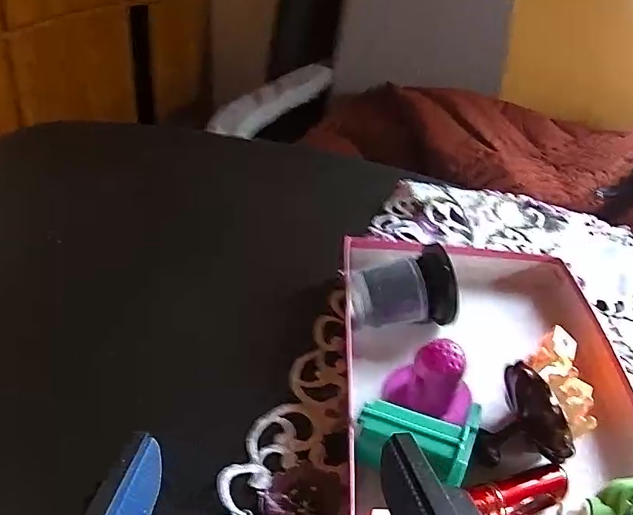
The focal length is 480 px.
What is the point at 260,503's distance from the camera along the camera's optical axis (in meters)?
0.21

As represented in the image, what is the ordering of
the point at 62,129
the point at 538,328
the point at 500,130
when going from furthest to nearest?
the point at 500,130
the point at 62,129
the point at 538,328

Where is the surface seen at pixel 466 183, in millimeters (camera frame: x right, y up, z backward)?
(221, 112, -670)

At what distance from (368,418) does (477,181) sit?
1.731 feet

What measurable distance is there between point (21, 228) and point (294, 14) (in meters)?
0.91

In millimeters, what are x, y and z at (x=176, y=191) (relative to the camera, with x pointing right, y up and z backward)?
(-145, 71, -480)

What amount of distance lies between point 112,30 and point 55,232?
797 millimetres

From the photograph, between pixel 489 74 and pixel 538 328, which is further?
pixel 489 74

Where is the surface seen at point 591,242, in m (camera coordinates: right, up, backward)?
(0.305, 0.025, -0.462)

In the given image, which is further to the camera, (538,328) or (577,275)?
(577,275)

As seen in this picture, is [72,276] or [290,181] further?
[290,181]

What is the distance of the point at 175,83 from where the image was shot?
123.8 centimetres

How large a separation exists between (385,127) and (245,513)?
2.411 ft

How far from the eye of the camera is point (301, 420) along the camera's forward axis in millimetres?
260

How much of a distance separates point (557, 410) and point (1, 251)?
1.514 feet

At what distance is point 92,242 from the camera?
395mm

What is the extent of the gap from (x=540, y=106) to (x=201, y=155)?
2.357 feet

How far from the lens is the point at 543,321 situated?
0.34 metres

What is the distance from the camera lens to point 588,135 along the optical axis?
2.556 ft

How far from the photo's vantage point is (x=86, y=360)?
11.13 inches

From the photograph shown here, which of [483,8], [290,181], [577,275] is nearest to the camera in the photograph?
[577,275]

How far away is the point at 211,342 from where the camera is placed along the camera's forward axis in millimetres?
306

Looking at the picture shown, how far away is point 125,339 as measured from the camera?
0.989ft
